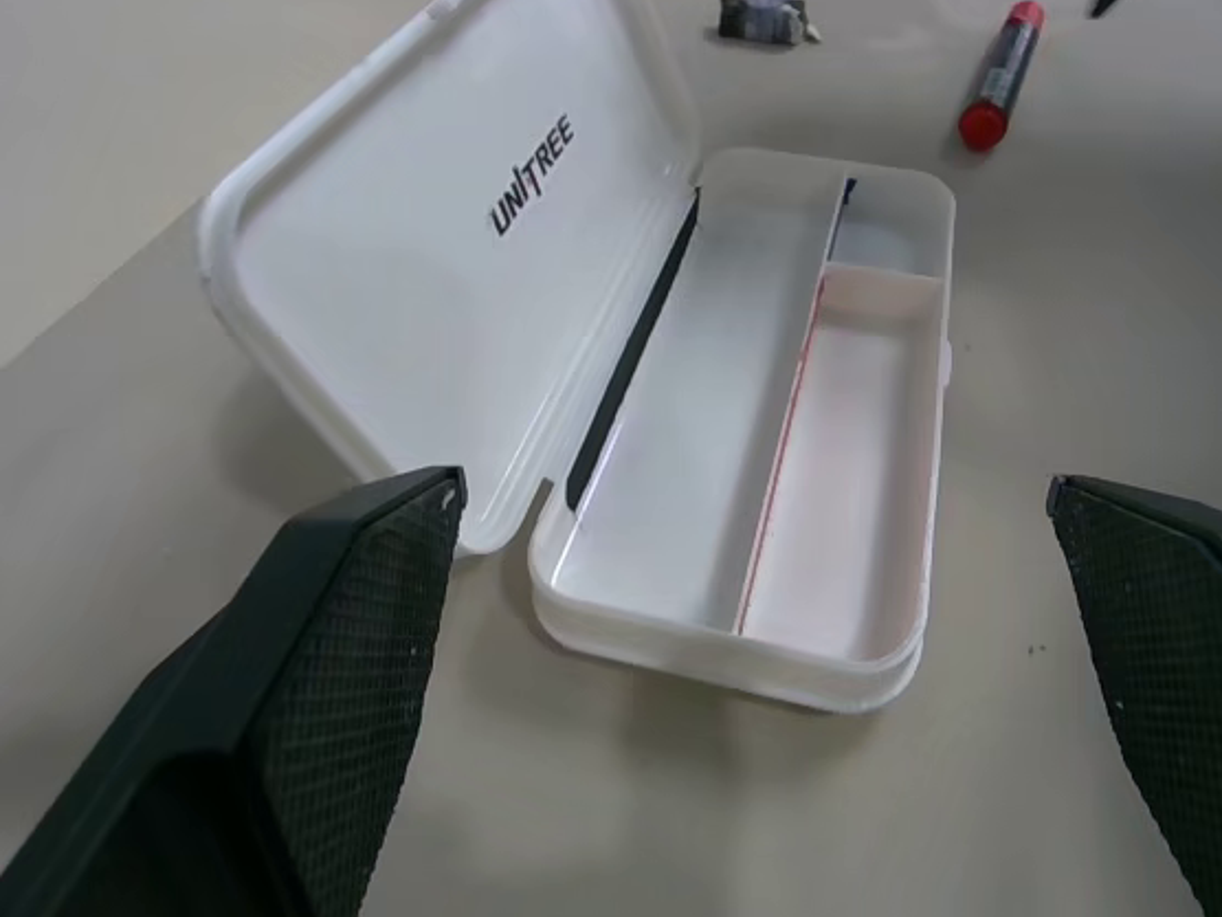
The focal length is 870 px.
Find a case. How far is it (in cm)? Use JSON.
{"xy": [491, 267], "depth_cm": 20.0}
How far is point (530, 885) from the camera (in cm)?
16.1
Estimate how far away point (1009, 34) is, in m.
0.394
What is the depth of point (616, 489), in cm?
22.1
